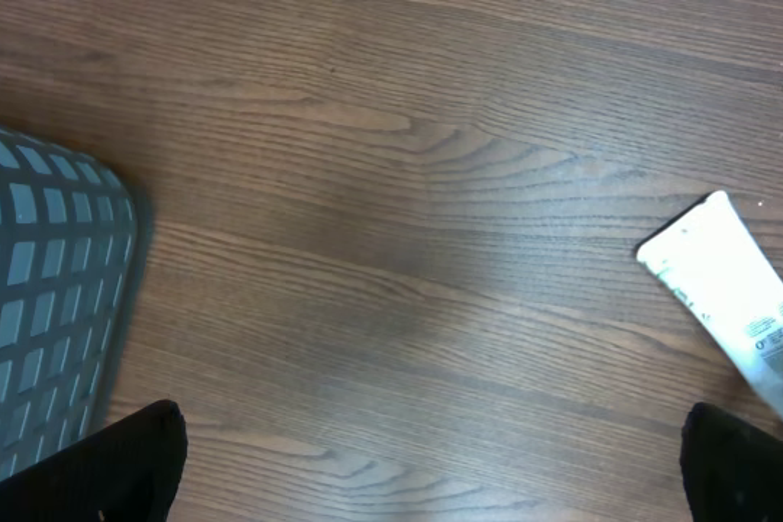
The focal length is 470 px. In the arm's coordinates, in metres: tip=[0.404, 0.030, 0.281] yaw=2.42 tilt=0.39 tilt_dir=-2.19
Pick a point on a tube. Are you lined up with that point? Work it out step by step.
Tube: pixel (703, 255)
Spot straight below the gripper: (442, 278)
Gap right in the image ≈ 0.206 m
Gap up in the image ≈ 0.022 m
Image right, in the arm's axes = (cos(yaw), sin(yaw)) = (cos(2.42), sin(2.42)) = (-0.751, 0.661)
Image up, in the arm's axes = (-sin(yaw), cos(yaw)) = (-0.661, -0.751)
Move = gap right · image right + gap up · image up = 0.206 · (-0.751, 0.661) + 0.022 · (-0.661, -0.751) = (-0.169, 0.120) m
Target = tip + move = (0.404, 0.030) + (-0.169, 0.120) = (0.235, 0.150) m
Distance to move = √((-0.169)² + 0.120²) = 0.207 m
Lined up (within 0.02 m)? 0.207 ≥ 0.02, so no
